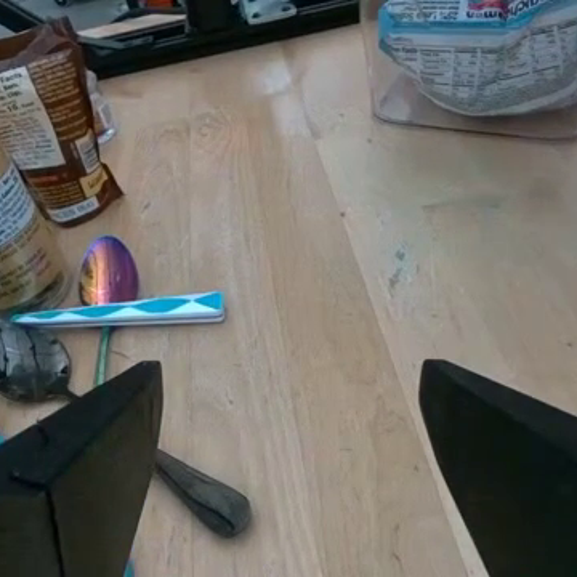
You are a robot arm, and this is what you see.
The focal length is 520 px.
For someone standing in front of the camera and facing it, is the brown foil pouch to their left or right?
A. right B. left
A.
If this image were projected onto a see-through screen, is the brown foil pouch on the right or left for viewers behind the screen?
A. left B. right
B.
